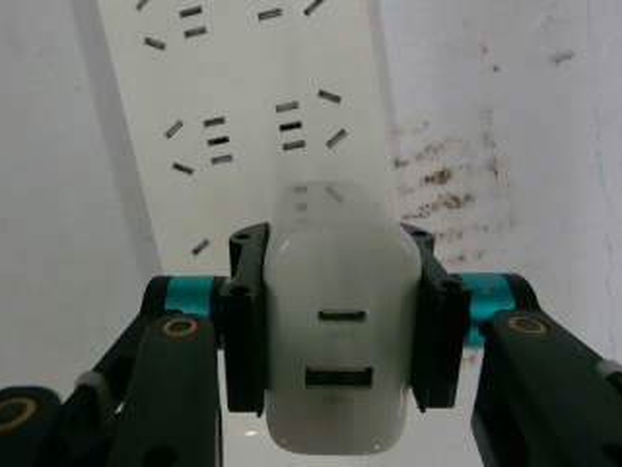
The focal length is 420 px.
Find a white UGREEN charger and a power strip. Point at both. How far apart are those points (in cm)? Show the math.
White UGREEN charger: at (343, 265), depth ≈ 7.8 cm
Power strip: at (247, 82), depth ≈ 13.9 cm
Offset across the image ≈ 6.0 cm
Depth offset = 13.9 - 7.8 = 6.1 cm
Distance = sqrt(offset across the image^2 + depth offset^2) = sqrt(6.0^2 + 6.1^2) = 8.6 cm
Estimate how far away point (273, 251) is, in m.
0.08
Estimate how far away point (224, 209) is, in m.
0.15
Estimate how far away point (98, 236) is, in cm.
18.5
